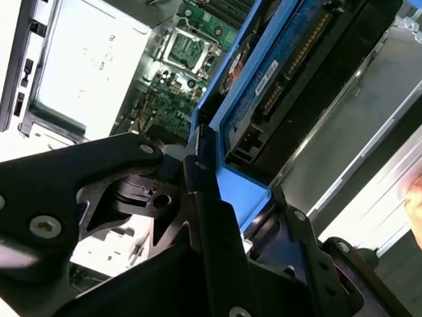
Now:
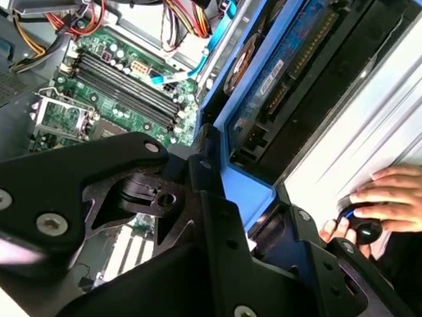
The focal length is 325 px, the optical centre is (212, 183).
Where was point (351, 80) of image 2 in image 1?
moved
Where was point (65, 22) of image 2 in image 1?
out of view
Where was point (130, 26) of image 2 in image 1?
out of view
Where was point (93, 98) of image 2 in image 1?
[218, 31]
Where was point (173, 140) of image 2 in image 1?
hidden
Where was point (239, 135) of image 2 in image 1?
moved
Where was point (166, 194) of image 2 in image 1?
moved
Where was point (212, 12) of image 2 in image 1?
out of view
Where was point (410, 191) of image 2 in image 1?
out of view
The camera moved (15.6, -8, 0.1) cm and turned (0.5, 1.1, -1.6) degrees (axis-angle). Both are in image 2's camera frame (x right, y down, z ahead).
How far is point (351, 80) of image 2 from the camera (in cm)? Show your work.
Same point in image 1: it moved, so can't triangulate
Depth: about 12.0 cm
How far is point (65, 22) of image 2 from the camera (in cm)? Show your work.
Same point in image 1: out of view, so can't triangulate
Depth: about 33.3 cm
